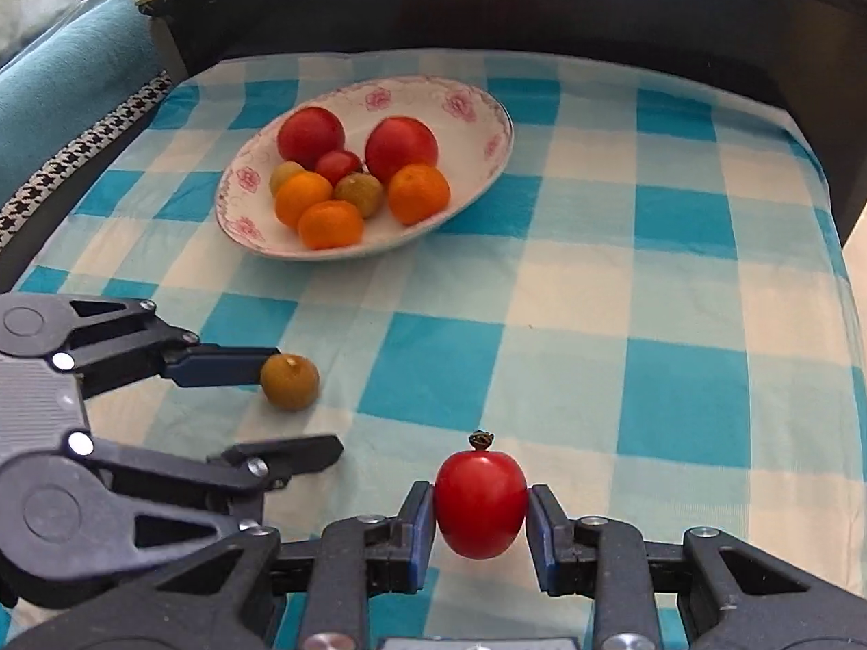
Input: A list sorted from nearest to farthest from the camera puts the small red tomato at column 480, row 504 before the small brown fruit at column 290, row 381. Is that order correct or wrong?
Output: correct
Input: A hand sweeping in sideways from the left side of the frame would come level with which one first, the small brown fruit at column 290, row 381 or the small red tomato at column 480, row 504?
Output: the small brown fruit
Input: Raising the minimum range of a depth filter until one of the small brown fruit at column 290, row 381 or the small red tomato at column 480, row 504 is dropped, which goes first?
Output: the small red tomato
Input: To list the small brown fruit at column 290, row 381 ahead of the small red tomato at column 480, row 504 when naming things across the image from one edge to the other, which edge, left or right, do you begin at?
Output: left
Input: Sorting the small brown fruit at column 290, row 381 and the small red tomato at column 480, row 504 by pixel row counted from the top, largest first, which ends up first in the list: the small brown fruit at column 290, row 381 or the small red tomato at column 480, row 504?
Output: the small red tomato
